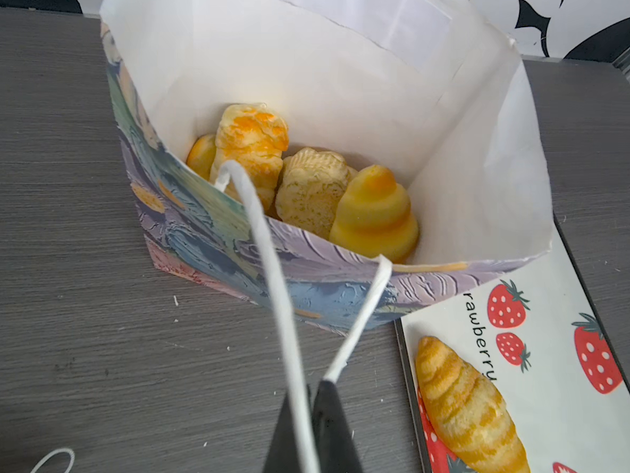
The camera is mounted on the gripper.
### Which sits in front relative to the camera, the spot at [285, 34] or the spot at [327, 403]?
the spot at [327, 403]

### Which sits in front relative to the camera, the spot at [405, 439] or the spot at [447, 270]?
the spot at [447, 270]

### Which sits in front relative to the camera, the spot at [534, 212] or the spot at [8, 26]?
the spot at [534, 212]

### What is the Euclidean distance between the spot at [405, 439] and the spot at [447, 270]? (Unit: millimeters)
283 millimetres

